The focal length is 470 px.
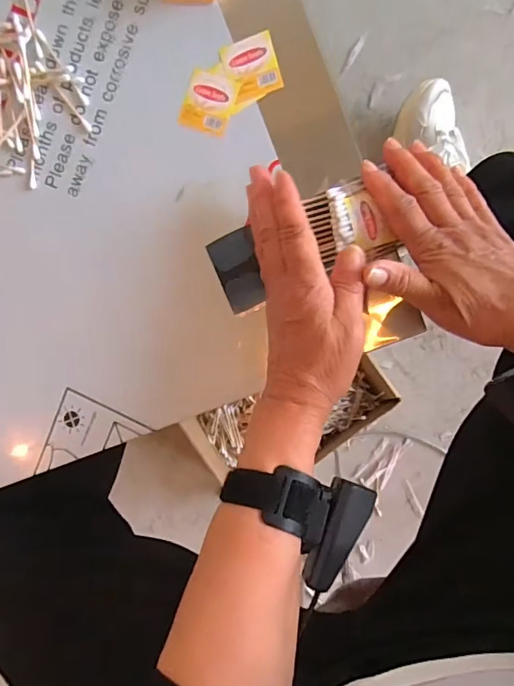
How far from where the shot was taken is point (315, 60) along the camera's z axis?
34.8cm

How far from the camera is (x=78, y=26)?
0.37m

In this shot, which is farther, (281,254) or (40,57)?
(40,57)

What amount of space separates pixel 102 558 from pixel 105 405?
0.797 feet

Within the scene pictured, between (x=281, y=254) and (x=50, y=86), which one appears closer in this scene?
(x=281, y=254)

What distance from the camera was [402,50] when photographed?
83.7 cm

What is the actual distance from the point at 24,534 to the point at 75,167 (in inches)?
13.96

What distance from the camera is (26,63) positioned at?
14.70 inches

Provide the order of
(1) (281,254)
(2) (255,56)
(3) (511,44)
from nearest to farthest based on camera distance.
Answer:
(1) (281,254)
(2) (255,56)
(3) (511,44)

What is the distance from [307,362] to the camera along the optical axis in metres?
0.29

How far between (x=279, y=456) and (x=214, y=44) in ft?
1.01

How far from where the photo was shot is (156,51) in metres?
0.36

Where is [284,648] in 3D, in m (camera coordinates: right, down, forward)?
(0.015, 0.168, 0.260)

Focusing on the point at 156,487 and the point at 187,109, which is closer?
the point at 187,109

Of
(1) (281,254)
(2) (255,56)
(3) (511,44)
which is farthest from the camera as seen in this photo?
(3) (511,44)

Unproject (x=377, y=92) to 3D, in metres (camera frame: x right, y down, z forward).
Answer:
(0.200, -0.414, 0.780)

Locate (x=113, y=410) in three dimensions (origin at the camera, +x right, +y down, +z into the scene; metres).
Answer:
(-0.120, 0.056, 0.392)

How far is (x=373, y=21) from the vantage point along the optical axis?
2.729ft

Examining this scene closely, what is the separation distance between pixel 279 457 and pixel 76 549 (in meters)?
0.35

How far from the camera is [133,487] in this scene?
83.2 cm

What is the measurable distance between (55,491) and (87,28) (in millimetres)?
437

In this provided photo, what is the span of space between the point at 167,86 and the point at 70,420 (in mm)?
280

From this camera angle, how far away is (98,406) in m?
0.39
